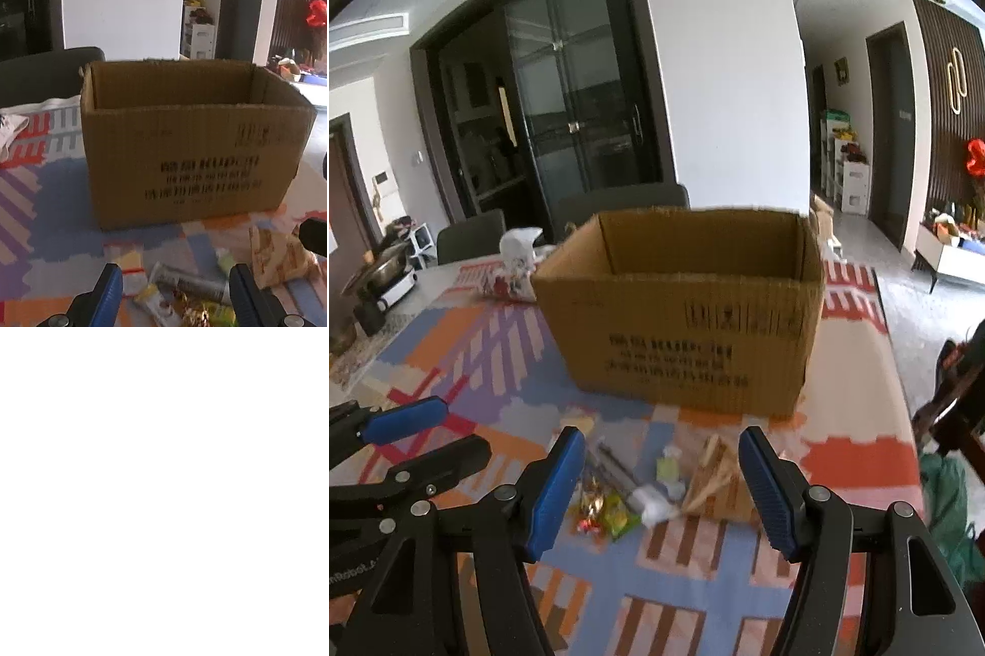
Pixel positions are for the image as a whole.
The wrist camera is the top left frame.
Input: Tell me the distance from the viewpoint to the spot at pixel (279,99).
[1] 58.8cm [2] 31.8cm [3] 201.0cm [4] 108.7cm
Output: [2]
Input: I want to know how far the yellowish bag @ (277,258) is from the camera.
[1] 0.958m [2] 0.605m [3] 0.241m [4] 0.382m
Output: [3]
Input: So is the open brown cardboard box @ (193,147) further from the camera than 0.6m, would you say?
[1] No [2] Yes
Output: [1]
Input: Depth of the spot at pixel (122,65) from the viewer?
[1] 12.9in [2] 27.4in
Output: [1]
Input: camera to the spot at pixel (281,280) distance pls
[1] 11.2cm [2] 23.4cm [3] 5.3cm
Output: [2]
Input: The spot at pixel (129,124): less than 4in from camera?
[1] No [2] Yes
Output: [1]
